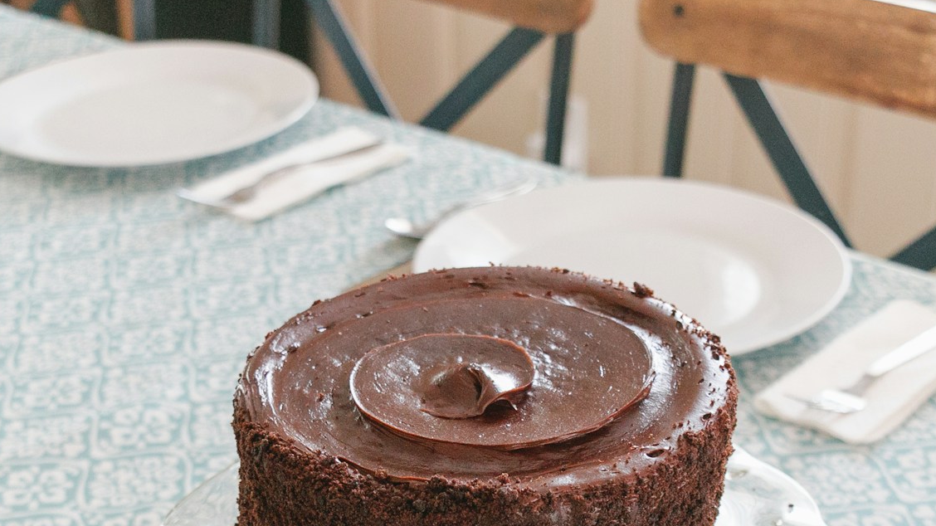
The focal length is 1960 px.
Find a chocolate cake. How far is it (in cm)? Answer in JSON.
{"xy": [481, 483], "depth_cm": 77.5}
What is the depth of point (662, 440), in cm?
80.7
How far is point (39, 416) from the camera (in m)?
1.08
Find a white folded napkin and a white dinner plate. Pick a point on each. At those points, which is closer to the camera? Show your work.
White folded napkin: at (886, 388), depth ≈ 107.1 cm
White dinner plate: at (665, 250), depth ≈ 120.1 cm
Depths: 107.1 < 120.1
Closer: white folded napkin
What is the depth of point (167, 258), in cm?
124.7
